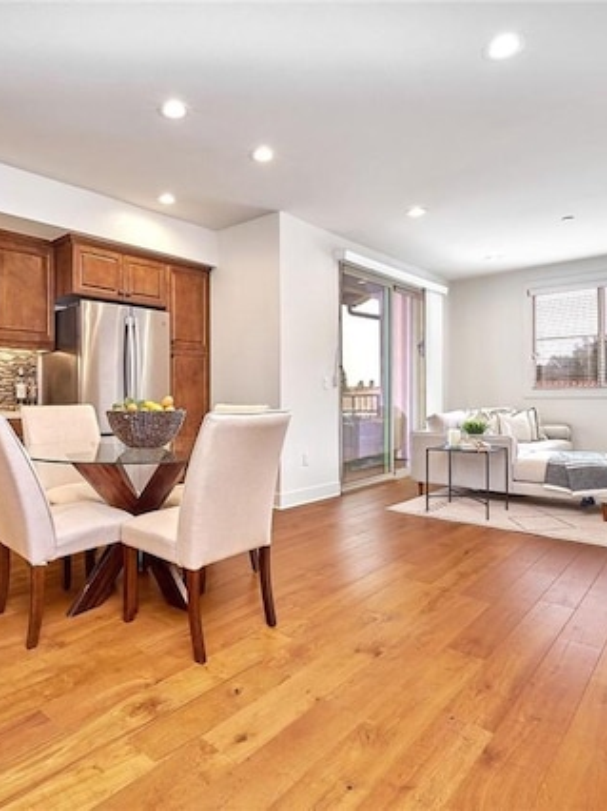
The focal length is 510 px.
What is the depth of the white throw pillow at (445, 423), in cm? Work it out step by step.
Edges: (425, 423), (466, 418)
Actual span: about 37.5 cm
Apparent span = sqrt((466 - 425)^2 + (423 - 418)^2) = 41 px
Depth = focal length * actual span / apparent span = 510 * 37.5 / 41 = 466.5 cm
